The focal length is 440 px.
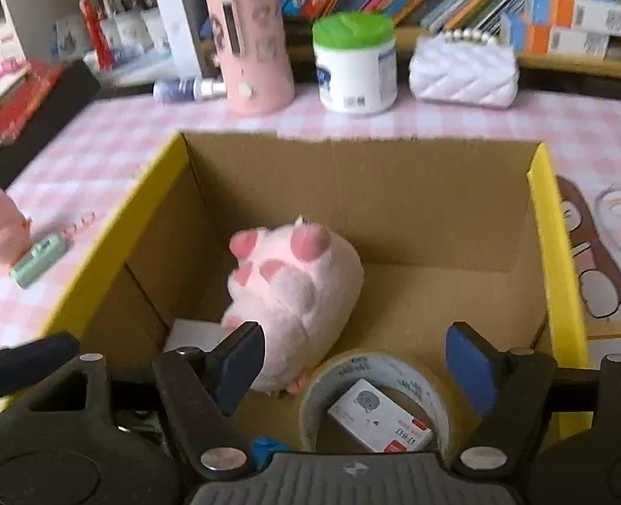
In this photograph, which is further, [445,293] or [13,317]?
[13,317]

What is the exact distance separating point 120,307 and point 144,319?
27mm

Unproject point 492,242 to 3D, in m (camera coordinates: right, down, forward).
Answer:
(0.127, -0.006, 0.290)

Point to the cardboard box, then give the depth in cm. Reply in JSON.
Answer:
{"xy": [357, 211], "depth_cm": 30.0}

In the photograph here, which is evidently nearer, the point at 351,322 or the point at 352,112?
the point at 351,322

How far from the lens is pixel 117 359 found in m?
0.240

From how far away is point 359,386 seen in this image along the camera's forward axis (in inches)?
9.99

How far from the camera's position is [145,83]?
67.7 cm

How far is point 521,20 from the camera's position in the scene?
468 mm

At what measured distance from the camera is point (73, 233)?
42.6cm

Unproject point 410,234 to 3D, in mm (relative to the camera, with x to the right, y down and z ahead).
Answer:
(70, -12, 306)

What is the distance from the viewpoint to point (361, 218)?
305 millimetres

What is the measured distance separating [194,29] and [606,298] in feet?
1.913

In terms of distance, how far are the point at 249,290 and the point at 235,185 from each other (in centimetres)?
8.5

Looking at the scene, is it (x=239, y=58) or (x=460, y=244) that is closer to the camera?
(x=460, y=244)

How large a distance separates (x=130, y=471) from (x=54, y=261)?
421 mm

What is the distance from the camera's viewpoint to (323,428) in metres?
0.250

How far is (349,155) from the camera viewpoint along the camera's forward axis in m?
0.269
